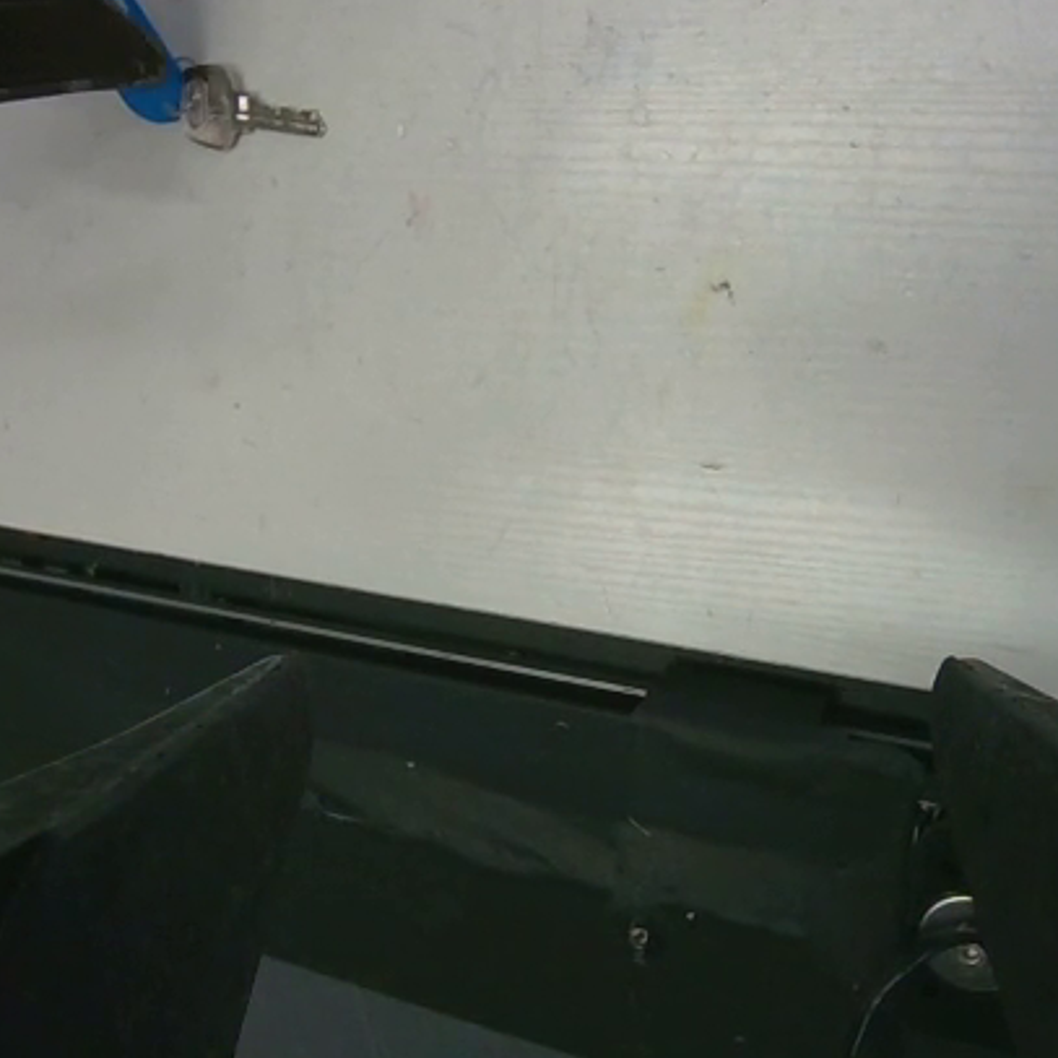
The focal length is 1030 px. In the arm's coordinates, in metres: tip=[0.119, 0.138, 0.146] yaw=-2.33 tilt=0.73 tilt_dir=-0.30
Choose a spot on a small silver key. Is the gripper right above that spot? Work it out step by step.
Small silver key: pixel (219, 110)
Going straight down, the gripper lands at: (826, 496)
Gap right in the image ≈ -0.197 m
Gap up in the image ≈ 0.112 m
Image right, in the arm's axes = (cos(yaw), sin(yaw)) = (cos(-2.33), sin(-2.33)) = (-0.688, -0.725)
Image up, in the arm's axes = (-sin(yaw), cos(yaw)) = (0.725, -0.688)
Move = gap right · image right + gap up · image up = -0.197 · (-0.688, -0.725) + 0.112 · (0.725, -0.688) = (0.217, 0.066) m
New position = tip + move = (0.119, 0.138) + (0.217, 0.066) = (0.336, 0.204) m
Distance to move = √(0.217² + 0.066²) = 0.227 m
Lined up (within 0.02 m)? 0.227 ≥ 0.02, so no
